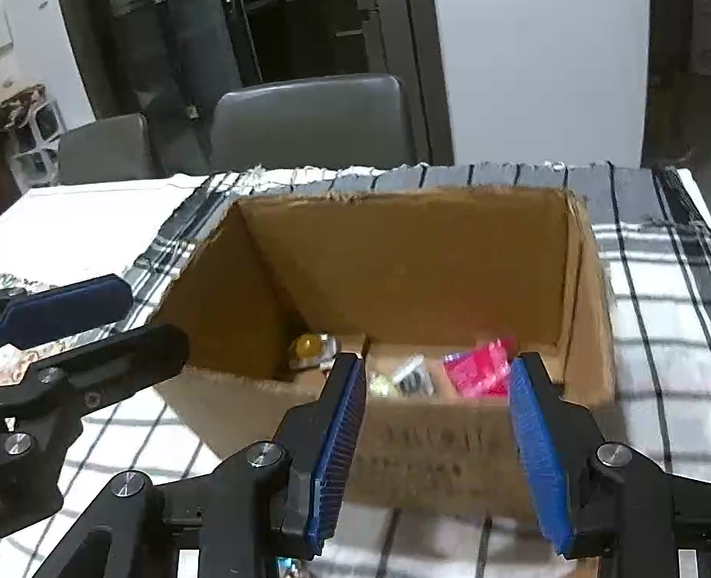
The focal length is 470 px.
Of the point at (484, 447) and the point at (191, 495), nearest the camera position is the point at (191, 495).
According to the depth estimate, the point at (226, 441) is 0.265 metres from the camera.
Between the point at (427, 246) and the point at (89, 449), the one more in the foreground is the point at (427, 246).
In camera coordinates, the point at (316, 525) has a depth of 0.073 metres.
